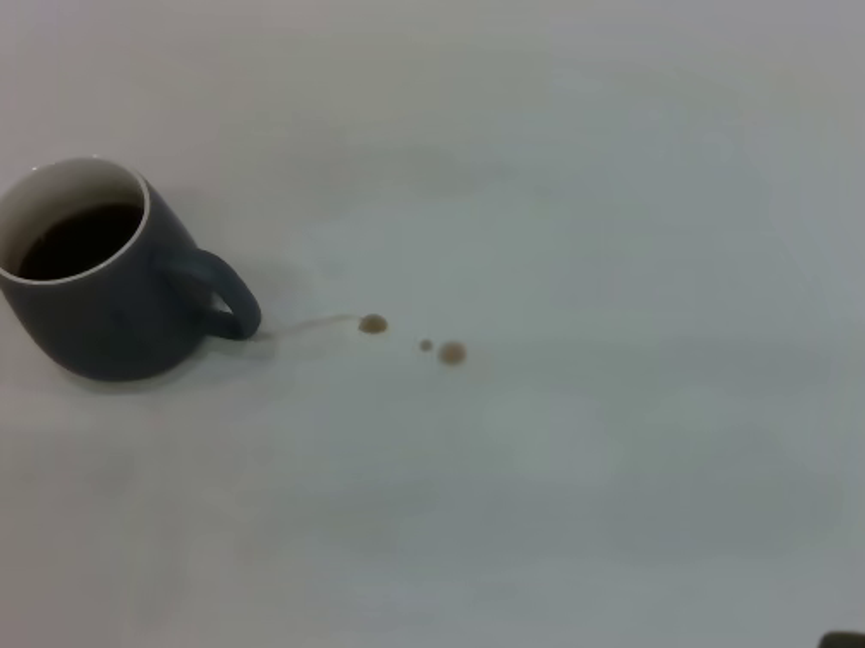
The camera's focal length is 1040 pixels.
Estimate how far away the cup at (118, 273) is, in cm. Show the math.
Real span ≈ 9.8 cm
Opposite edges: (41, 348), (176, 218)
Span in pixels = √((176 − 41)² + (348 − 218)²) = 187 px
Depth = focal length × real span / span in pixels = 1040 × 9.8 / 187 = 54.5 cm
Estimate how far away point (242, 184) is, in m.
0.63
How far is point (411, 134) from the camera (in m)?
0.65
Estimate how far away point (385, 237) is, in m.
0.61
